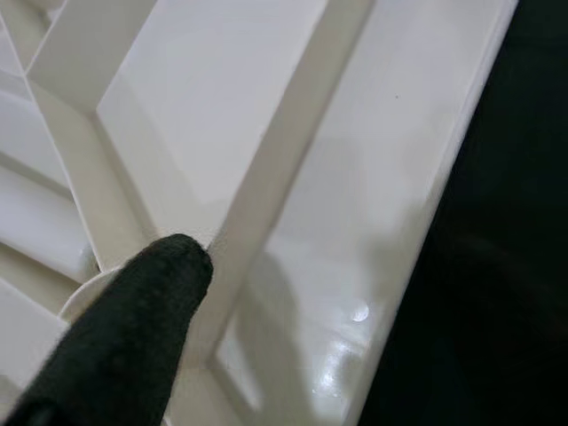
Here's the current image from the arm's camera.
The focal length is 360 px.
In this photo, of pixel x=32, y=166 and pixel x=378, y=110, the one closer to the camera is pixel x=378, y=110.
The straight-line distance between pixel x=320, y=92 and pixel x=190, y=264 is 4.2 inches.
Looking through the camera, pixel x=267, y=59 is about 7.2 inches away.
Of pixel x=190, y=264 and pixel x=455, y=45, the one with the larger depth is pixel x=455, y=45.
